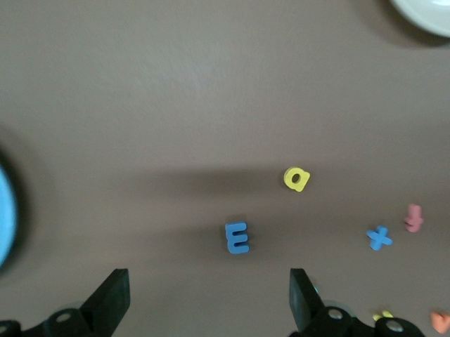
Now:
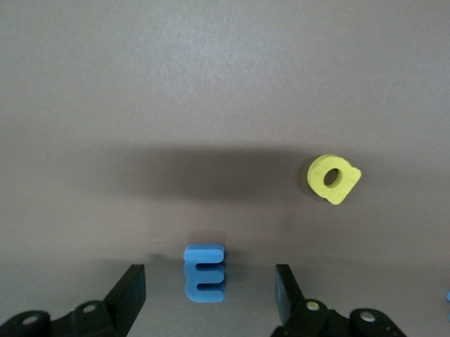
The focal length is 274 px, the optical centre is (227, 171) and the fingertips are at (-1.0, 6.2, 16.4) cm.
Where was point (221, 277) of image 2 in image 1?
[246, 238]
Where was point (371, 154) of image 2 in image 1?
[315, 164]
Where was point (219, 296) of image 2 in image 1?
[246, 248]
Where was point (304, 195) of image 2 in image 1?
[283, 189]
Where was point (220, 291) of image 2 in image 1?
[246, 246]
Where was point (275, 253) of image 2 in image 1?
[272, 221]
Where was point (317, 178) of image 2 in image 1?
[288, 179]
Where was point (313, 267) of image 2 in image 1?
[293, 226]
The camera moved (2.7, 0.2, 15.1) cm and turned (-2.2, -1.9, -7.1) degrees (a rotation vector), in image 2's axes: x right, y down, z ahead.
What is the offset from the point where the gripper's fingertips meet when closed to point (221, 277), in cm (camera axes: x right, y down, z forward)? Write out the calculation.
Match in image 1: (246, 238)
Lens distortion: small
With the camera's turn undone = (246, 238) rotated by (2.2, 1.9, 7.1) degrees = (247, 229)
Disparity in y = 229 − 277 = -48 px
Pixels from centre = 229 − 171 = 58 px
Depth = (focal length × move down − pixels from centre × move ahead) ÷ disparity = (274 × 0.2 − 58 × 15.1) ÷ (-48) = (54.8 − 875.8) ÷ (-48) = -821 ÷ (-48) = 17.1 cm
Right of the camera = (x − centre x) × depth ÷ focal length = (221 − 227) × 17.1 ÷ 274 = -0.4 cm
Down from the camera = (y − centre y) × depth ÷ focal length = (277 − 171) × 17.1 ÷ 274 = 6.6 cm
From the fingertips = (right, down, depth) − fingertips = (-0.4, 6.6, 17.1) − (-1.0, 6.2, 16.4) = (0.6, 0.4, 0.7) cm
Between the fingers? maybe
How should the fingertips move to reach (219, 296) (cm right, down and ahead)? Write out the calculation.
Match in image 1: (246, 248)
Lens distortion: small
With the camera's turn undone = (246, 248) rotated by (2.2, 1.9, 7.1) degrees = (246, 239)
Disparity in y = 239 − 296 = -57 px
Pixels from centre = 239 − 171 = 68 px
Depth = (focal length × move down − pixels from centre × move ahead) ÷ disparity = (274 × 0.2 − 68 × 15.1) ÷ (-57) = (54.8 − 1026.8) ÷ (-57) = -972 ÷ (-57) = 17.1 cm
Right of the camera = (x − centre x) × depth ÷ focal length = (219 − 227) × 17.1 ÷ 274 = -0.5 cm
Down from the camera = (y − centre y) × depth ÷ focal length = (296 − 171) × 17.1 ÷ 274 = 7.8 cm
From the fingertips = (right, down, depth) − fingertips = (-0.5, 7.8, 17.1) − (-1.0, 6.2, 16.4) = (0.5, 1.6, 0.7) cm
Between the fingers? maybe
